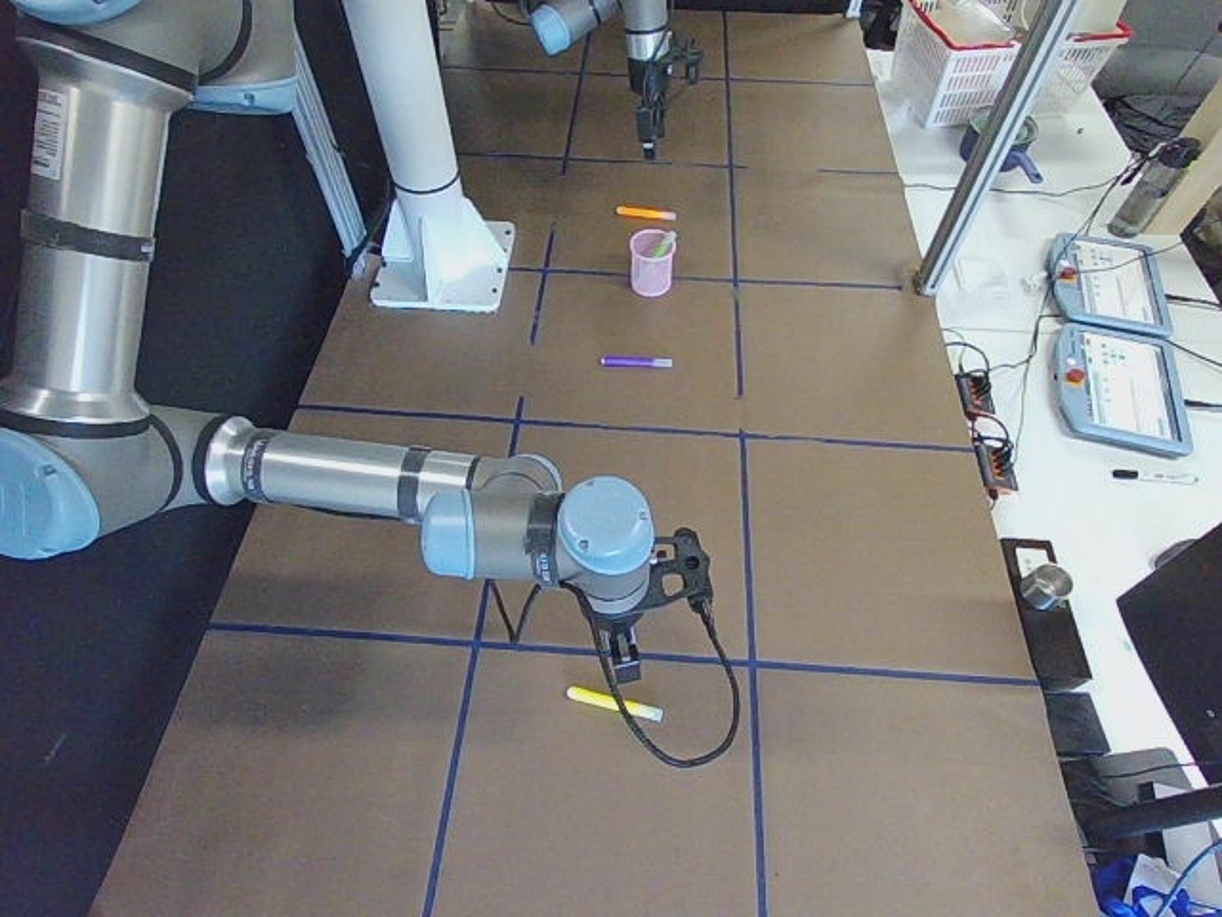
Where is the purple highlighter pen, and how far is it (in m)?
(642, 362), 1.330 m
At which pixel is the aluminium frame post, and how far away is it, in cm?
(972, 203), 124.6 cm
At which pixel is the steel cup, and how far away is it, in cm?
(1045, 585), 108.6 cm
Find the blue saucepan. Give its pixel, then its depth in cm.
(1020, 159), 176.4 cm
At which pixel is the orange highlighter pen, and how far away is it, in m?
(631, 211), 1.587 m
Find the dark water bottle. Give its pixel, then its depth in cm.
(1169, 157), 157.2 cm
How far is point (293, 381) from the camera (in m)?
1.43
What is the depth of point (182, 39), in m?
0.55
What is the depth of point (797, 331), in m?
1.39
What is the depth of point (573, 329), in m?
1.39
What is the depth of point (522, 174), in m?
1.69
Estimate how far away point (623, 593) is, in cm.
63.0
